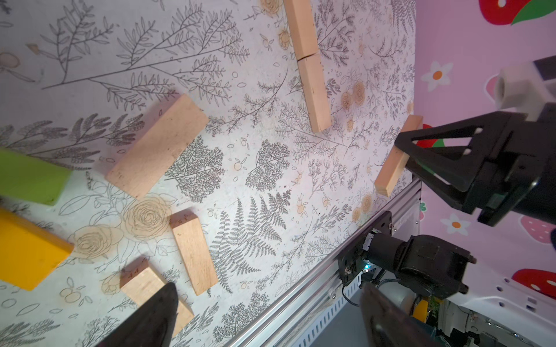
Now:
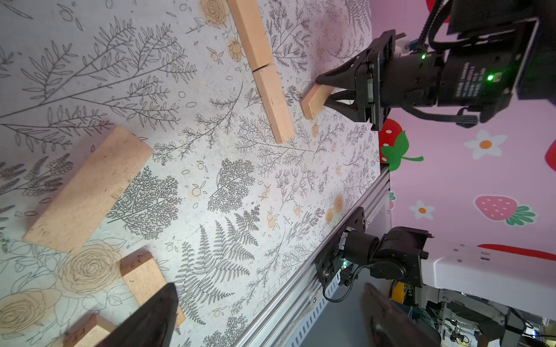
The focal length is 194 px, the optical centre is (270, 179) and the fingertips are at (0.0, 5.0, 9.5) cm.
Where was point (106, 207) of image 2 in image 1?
[167, 164]
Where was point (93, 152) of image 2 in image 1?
[161, 116]
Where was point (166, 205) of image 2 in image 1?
[211, 173]
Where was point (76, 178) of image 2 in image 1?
[147, 135]
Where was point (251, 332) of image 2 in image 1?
[271, 312]
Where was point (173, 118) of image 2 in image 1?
[225, 95]
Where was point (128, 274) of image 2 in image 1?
[177, 228]
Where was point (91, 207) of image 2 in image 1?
[156, 161]
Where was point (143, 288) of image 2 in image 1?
[187, 243]
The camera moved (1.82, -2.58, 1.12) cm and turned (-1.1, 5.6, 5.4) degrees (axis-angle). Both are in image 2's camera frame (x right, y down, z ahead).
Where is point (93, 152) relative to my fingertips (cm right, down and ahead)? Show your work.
Match in image 1: (161, 116)
Lens distortion: small
Corrected for the turn = (161, 116) rotated by (1.1, -5.6, -5.4) degrees = (128, 120)
Disparity in x = 128 - 93 = 35 px
Pixels from centre = 128 - 270 = -142 px
Depth = (focal length * move right - pixels from centre * move ahead) / disparity = (194 * 1.82 - (-142) * 1.12) / 35 = (353.08 - (-159.04)) / 35 = 512.12 / 35 = 14.6 cm
Right of the camera = (x - centre x) * depth / focal length = (93 - 270) * 14.6 / 194 = -13.3 cm
Down from the camera = (y - centre y) * depth / focal length = (152 - 179) * 14.6 / 194 = -2.0 cm
Offset = (right, down, depth) - fingertips = (-13.3, -2.0, 14.6) - (0.0, 5.0, 9.5) = (-13.3, -7.0, 5.1) cm
Would closing now pinch that exact spot? no
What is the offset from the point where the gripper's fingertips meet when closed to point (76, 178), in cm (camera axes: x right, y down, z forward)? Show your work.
Match in image 1: (147, 135)
Lens distortion: small
Corrected for the turn = (147, 135) rotated by (1.1, -5.6, -5.4) degrees = (114, 141)
Disparity in x = 114 - 76 = 38 px
Pixels from centre = 114 - 270 = -156 px
Depth = (focal length * move right - pixels from centre * move ahead) / disparity = (194 * 1.82 - (-156) * 1.12) / 38 = (353.08 - (-174.72)) / 38 = 527.8 / 38 = 13.9 cm
Right of the camera = (x - centre x) * depth / focal length = (76 - 270) * 13.9 / 194 = -13.9 cm
Down from the camera = (y - centre y) * depth / focal length = (178 - 179) * 13.9 / 194 = -0.1 cm
Offset = (right, down, depth) - fingertips = (-13.9, -0.1, 13.9) - (0.0, 5.0, 9.5) = (-13.9, -5.1, 4.4) cm
Would closing now pinch that exact spot? no
